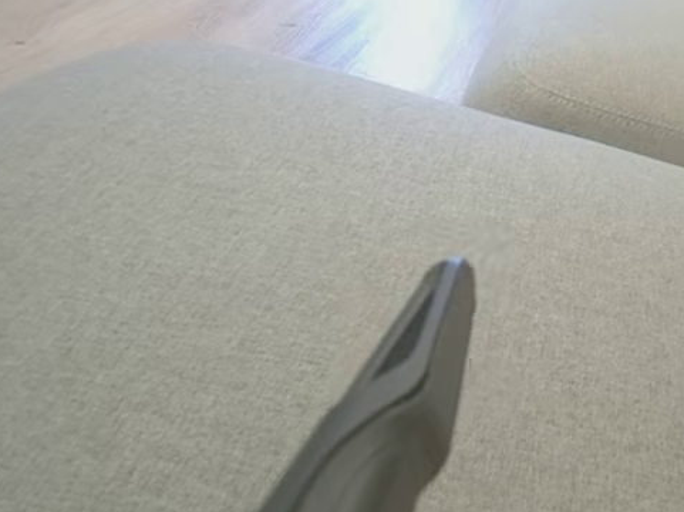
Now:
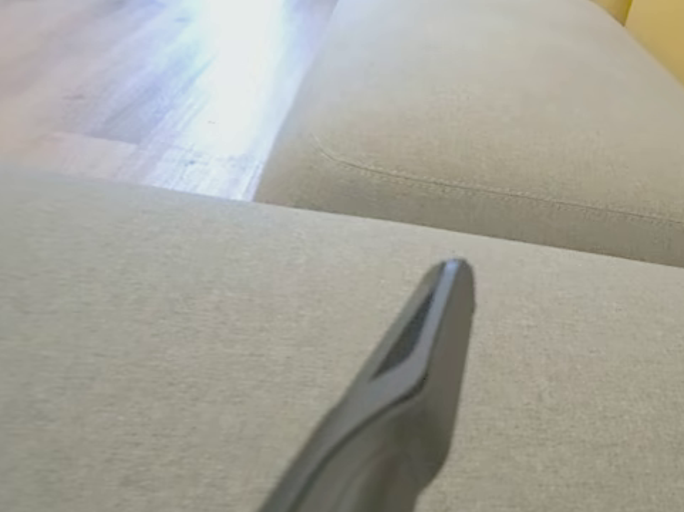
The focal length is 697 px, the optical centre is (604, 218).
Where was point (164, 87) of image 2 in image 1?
[360, 23]
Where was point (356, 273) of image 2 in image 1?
[574, 171]
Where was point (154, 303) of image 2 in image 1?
[423, 169]
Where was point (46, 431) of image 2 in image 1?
[359, 246]
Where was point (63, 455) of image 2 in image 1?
[374, 264]
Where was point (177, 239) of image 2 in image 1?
[431, 125]
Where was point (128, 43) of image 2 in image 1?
out of view
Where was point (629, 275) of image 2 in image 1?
out of view
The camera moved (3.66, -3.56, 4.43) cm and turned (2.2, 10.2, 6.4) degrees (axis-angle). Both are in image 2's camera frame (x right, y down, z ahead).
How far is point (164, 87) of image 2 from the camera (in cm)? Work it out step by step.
Match in image 1: (360, 23)
Lens distortion: too large to triangulate
Depth ≈ 135.4 cm
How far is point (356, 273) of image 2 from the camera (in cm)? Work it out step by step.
Match in image 1: (574, 171)
Lens distortion: small
Without the rotation = (574, 171) rotated by (-2.2, -10.2, -6.4) degrees = (444, 208)
Parallax in x = 444 - 356 = 88 px
Pixels from centre = 444 - 604 = -160 px
Depth = (focal length · move right - pixels from centre · move ahead) / parallax = (697 · 3.66 - (-160) · 4.43) / 88 = (2551.02 - (-708.8)) / 88 = 3259.82 / 88 = 37.0 cm
